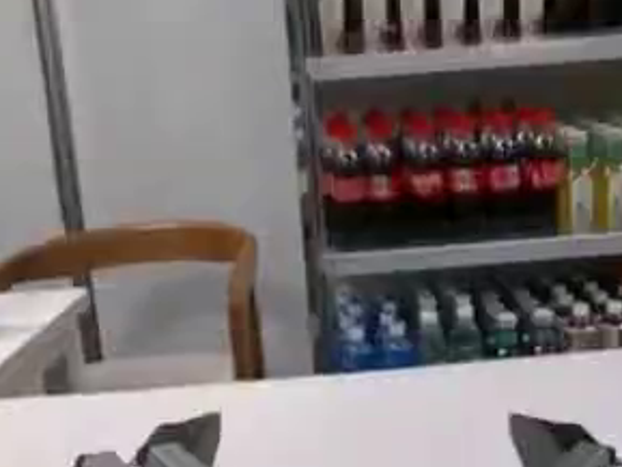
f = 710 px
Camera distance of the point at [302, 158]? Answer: 120.0 cm.
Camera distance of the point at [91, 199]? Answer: 190.2 cm.
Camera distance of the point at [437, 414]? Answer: 51.7 cm.
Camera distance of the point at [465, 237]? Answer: 132.8 cm.
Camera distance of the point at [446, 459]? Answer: 45.1 cm.
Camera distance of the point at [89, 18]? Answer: 182.1 cm.
